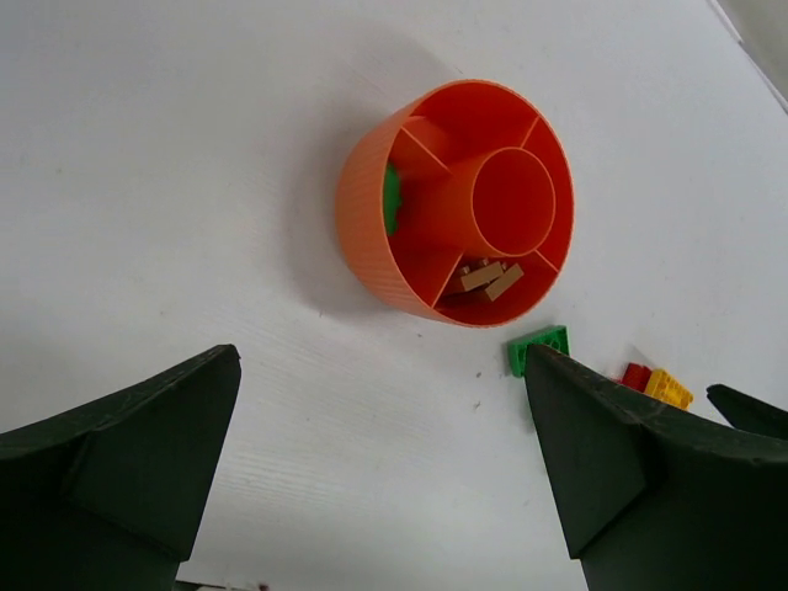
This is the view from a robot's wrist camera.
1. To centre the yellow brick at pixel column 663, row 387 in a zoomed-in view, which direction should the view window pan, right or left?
Right
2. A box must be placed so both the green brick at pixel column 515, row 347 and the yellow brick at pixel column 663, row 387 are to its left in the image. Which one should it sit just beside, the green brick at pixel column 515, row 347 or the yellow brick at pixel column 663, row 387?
The yellow brick
